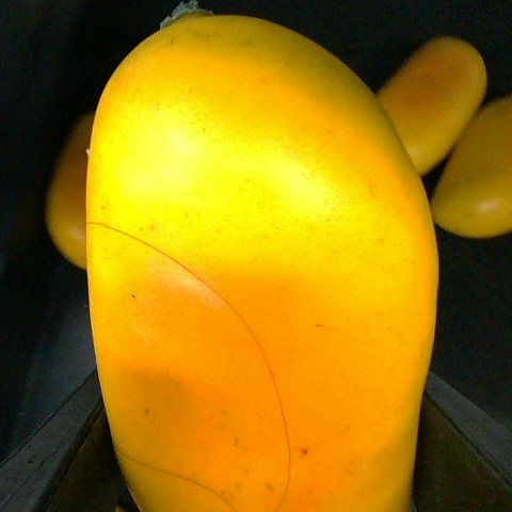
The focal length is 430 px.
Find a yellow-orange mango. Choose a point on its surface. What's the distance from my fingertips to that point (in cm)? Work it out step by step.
Where the fingertips would meet: at (247, 356), depth: about 10.0 cm
Yellow-orange mango: at (256, 267), depth: about 6.1 cm
Forward = object depth - fingertip depth = 6.1 - 10.0 = -3.9 cm
Right of the fingertips: about -0.2 cm
Down from the fingertips: about -2.2 cm
Distance = sqrt(forward^2 + right^2 + down^2) = sqrt((-3.9)^2 + (-0.2)^2 + (-2.2)^2) = 4.5 cm
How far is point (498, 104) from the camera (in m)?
0.274
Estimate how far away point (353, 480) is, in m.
0.067
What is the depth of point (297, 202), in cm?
6.0
